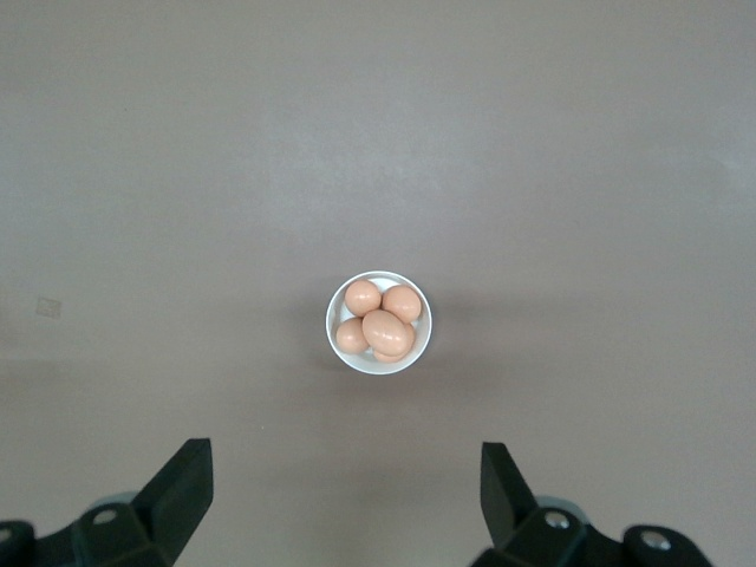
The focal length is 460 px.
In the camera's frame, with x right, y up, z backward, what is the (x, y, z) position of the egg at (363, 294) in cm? (-2.0, -1.0, -50.9)
